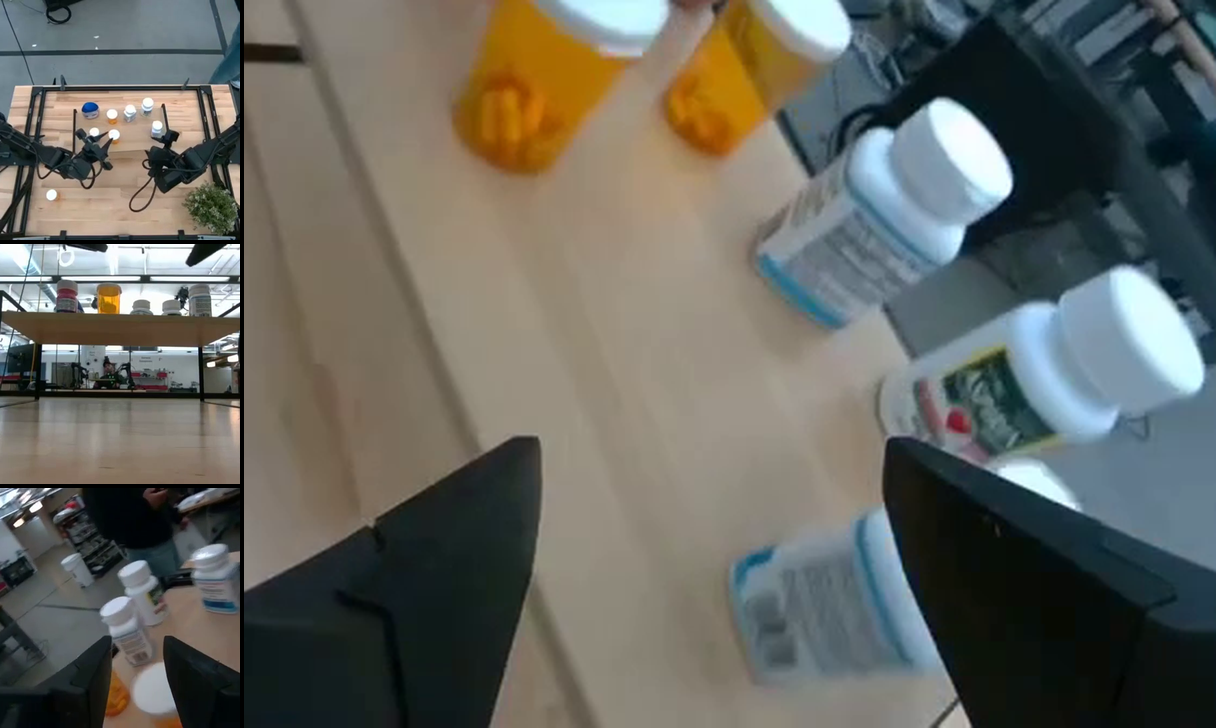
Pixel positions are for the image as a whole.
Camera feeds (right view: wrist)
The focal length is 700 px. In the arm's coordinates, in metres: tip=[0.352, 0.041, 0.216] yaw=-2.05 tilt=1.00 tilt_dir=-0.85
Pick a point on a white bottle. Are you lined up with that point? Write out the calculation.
White bottle: at (835, 597)
Where the gripper would land if it went straight down: (533, 569)
Gap right in the image ≈ 0.065 m
Gap up in the image ≈ -0.006 m
Image right, in the arm's axes = (cos(yaw), sin(yaw)) = (cos(-2.05), sin(-2.05)) = (-0.461, -0.887)
Image up, in the arm's axes = (-sin(yaw), cos(yaw)) = (0.887, -0.461)
Move = gap right × image right + gap up × image up = 0.065 × (-0.461, -0.887) + (-0.006) × (0.887, -0.461) = (-0.035, -0.055) m
Target = tip + move = (0.352, 0.041) + (-0.035, -0.055) = (0.317, -0.014) m
Length of the move = √((-0.035)² + (-0.055)²) = 0.065 m
Lined up (within 0.02 m)? 0.065 ≥ 0.02, so no
